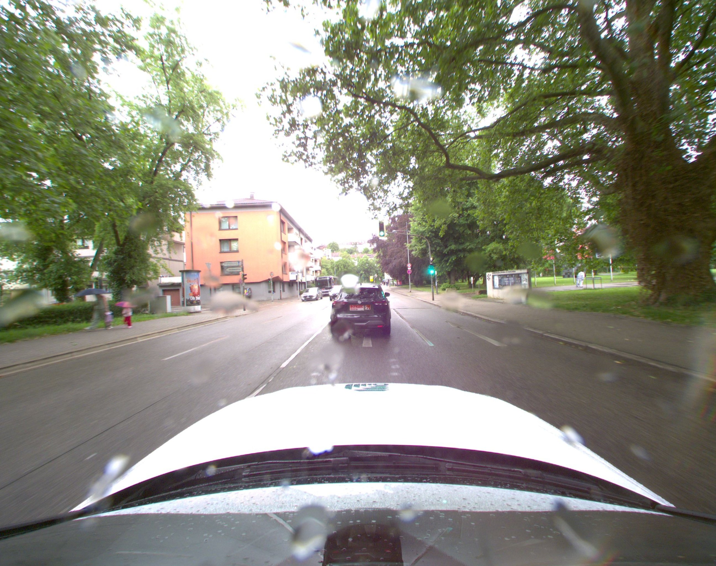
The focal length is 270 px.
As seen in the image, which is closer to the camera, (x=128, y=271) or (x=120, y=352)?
(x=120, y=352)

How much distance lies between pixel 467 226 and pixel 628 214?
23713 mm

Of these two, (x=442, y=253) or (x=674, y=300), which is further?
(x=442, y=253)

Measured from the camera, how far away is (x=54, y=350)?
24.4ft

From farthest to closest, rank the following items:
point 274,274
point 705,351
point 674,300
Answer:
point 274,274, point 674,300, point 705,351

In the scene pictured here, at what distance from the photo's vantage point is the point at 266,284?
3353cm

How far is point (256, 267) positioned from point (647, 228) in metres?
33.0

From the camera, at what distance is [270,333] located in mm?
9002

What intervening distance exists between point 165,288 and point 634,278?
1624 inches

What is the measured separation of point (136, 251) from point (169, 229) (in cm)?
261

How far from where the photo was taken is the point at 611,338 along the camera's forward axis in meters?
6.17

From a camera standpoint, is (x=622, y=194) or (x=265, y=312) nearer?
(x=622, y=194)

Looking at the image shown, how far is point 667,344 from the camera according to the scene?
5403 millimetres

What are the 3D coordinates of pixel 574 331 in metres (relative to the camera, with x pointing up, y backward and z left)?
(-1.33, -7.18, -5.67)

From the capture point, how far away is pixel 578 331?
277 inches

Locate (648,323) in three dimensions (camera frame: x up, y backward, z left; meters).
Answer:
(-1.11, -7.18, -7.65)

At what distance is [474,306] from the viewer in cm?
1514

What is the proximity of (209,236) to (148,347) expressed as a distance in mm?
28559

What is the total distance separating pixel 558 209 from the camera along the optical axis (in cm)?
1793

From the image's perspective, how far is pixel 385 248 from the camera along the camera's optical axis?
2466 inches

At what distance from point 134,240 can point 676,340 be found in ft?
79.0

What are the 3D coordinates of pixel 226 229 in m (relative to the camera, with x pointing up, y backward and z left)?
(6.29, -32.96, 16.77)

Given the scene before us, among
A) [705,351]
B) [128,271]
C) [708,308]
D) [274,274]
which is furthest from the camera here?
[274,274]
